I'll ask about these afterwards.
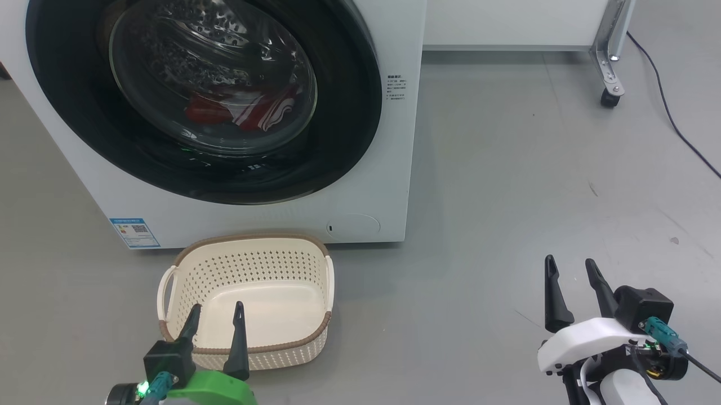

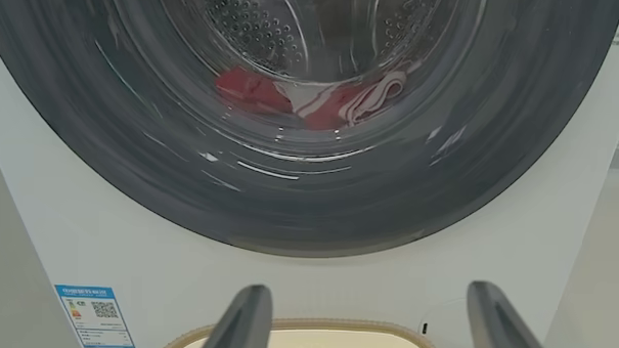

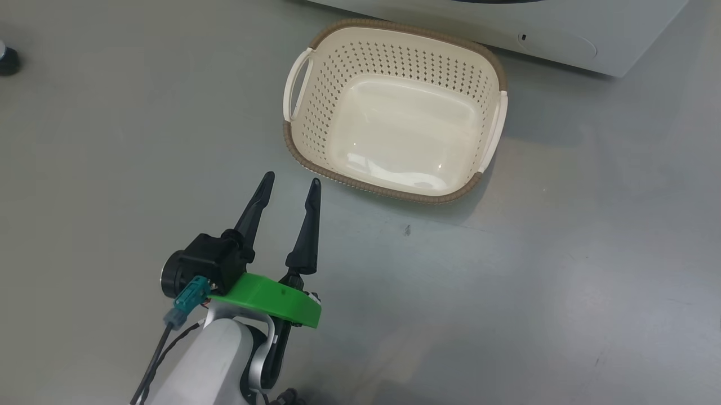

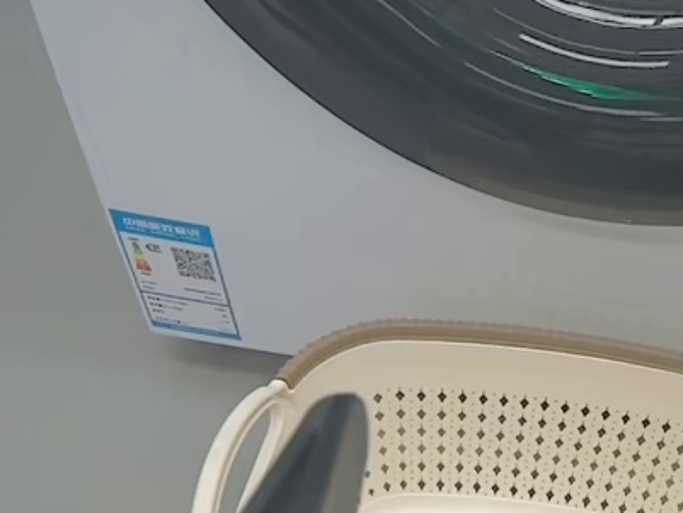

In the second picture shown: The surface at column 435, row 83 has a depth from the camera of 44.4 cm.
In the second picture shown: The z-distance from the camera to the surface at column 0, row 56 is 43.4 cm.
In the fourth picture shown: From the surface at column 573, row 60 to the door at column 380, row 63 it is 8.4 cm.
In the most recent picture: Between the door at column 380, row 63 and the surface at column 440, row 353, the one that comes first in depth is the door at column 380, row 63.
